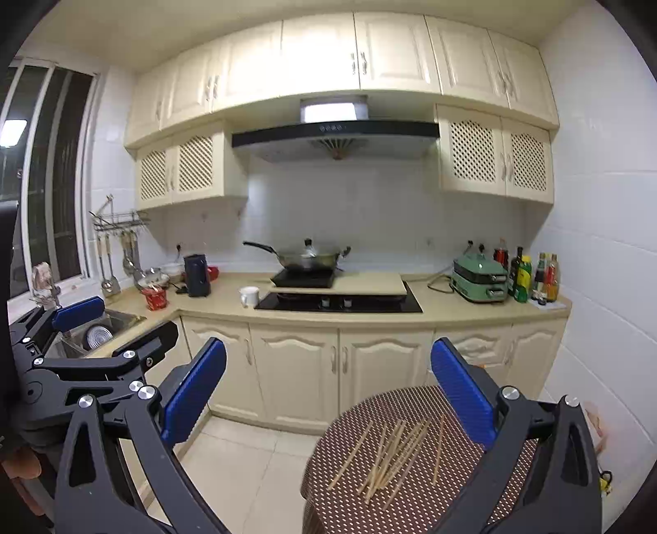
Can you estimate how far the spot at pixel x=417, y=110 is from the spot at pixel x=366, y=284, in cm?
92.8
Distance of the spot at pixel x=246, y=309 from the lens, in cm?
111.4
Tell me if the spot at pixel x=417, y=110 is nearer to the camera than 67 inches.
Yes
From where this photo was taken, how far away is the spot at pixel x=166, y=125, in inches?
41.2
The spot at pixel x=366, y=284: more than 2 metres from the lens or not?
No
